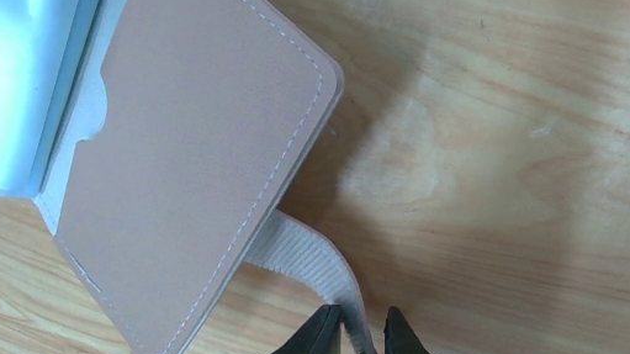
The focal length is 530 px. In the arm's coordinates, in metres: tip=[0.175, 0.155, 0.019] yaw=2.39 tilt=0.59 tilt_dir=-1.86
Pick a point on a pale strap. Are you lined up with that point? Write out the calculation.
Pale strap: at (291, 251)
Going straight down, the gripper lands at: (358, 318)
Offset right in the image: about -0.019 m
Offset up in the image: about 0.018 m
Image right, in the arm's axes = (cos(yaw), sin(yaw)) = (cos(2.39), sin(2.39)) = (-0.731, 0.683)
Image up, in the arm's axes = (-sin(yaw), cos(yaw)) = (-0.683, -0.731)
Move = offset right * image right + offset up * image up = -0.019 * (-0.731, 0.683) + 0.018 * (-0.683, -0.731) = (0.002, -0.026) m
New position = tip + move = (0.175, 0.155) + (0.002, -0.026) = (0.177, 0.129) m
Length of the move = sqrt(0.002^2 + (-0.026)^2) = 0.026 m
Lined up (within 0.02 m)? 0.026 >= 0.02, so no
